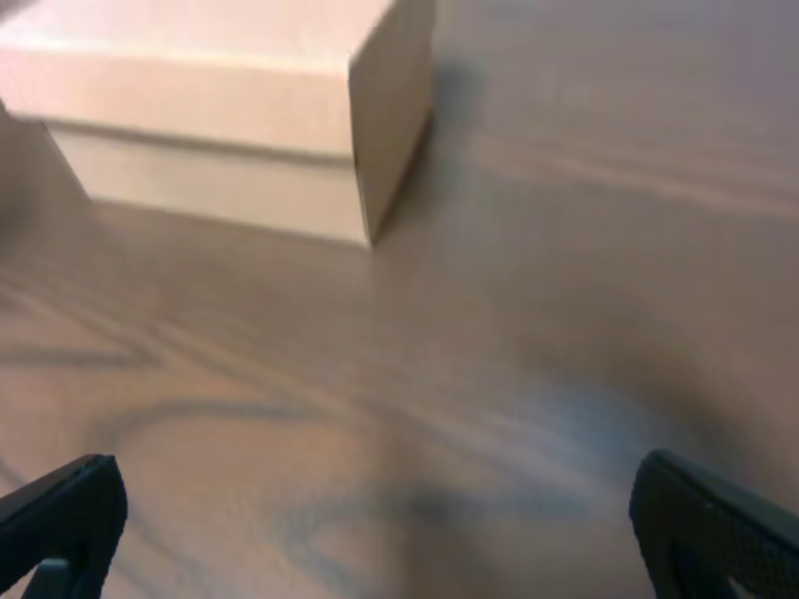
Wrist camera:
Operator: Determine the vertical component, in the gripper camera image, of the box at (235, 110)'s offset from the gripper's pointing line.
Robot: 4.8 cm up
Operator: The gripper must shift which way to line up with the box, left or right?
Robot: left
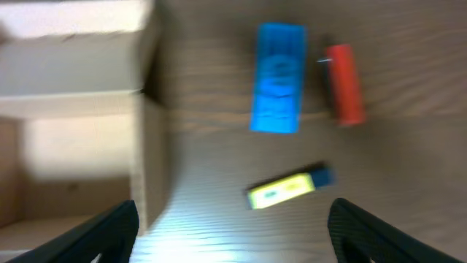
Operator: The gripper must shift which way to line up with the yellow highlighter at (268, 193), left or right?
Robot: right
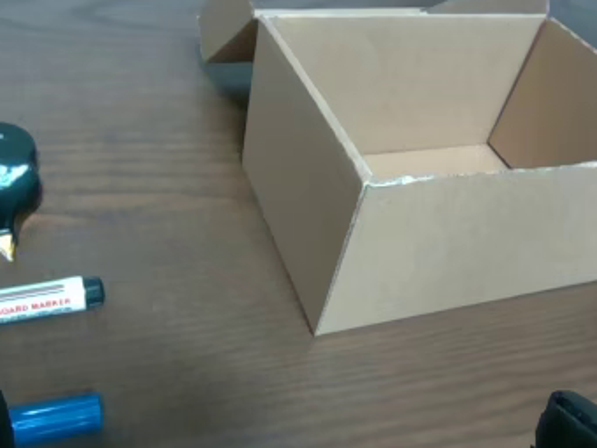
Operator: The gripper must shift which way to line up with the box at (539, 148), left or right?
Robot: right
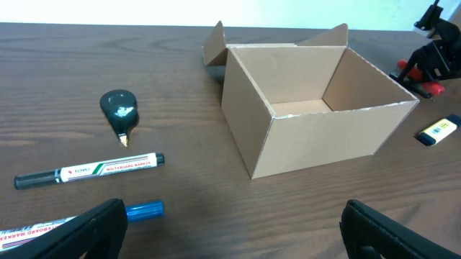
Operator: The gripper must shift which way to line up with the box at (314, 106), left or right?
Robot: right
